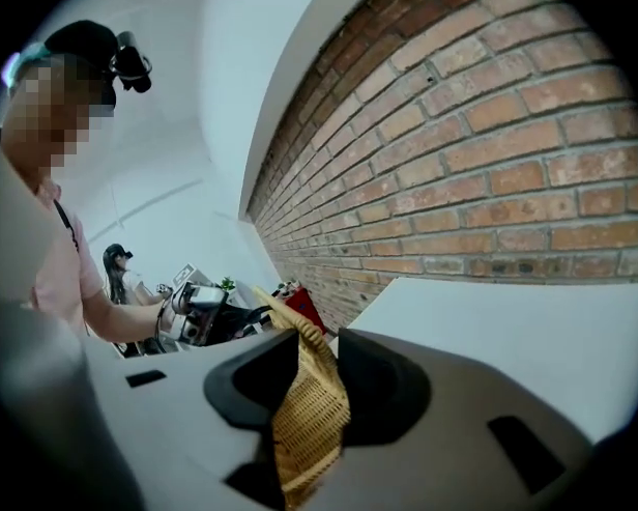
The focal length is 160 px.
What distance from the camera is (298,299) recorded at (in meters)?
1.251

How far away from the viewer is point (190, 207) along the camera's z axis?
5.151ft

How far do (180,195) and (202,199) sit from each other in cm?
31.2

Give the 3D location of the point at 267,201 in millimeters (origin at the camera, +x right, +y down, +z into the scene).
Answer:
(-370, -389, 1066)

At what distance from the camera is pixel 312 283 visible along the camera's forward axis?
3.607ft

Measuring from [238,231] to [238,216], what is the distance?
264 millimetres

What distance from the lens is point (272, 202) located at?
1.002 metres

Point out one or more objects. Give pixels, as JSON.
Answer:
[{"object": "wicker panel", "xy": [310, 409]}]

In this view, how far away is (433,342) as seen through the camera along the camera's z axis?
0.230 meters

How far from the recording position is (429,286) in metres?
0.354

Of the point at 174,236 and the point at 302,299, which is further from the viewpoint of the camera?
the point at 174,236

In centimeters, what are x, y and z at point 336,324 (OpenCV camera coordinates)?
(13.0, 52.9, 113.6)

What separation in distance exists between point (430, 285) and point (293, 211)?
27.77 inches

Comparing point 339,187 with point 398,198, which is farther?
point 339,187

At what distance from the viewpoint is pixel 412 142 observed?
25.7 cm

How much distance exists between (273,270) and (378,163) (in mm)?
1808

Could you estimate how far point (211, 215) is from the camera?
5.490 ft

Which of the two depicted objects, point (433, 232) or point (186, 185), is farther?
point (186, 185)
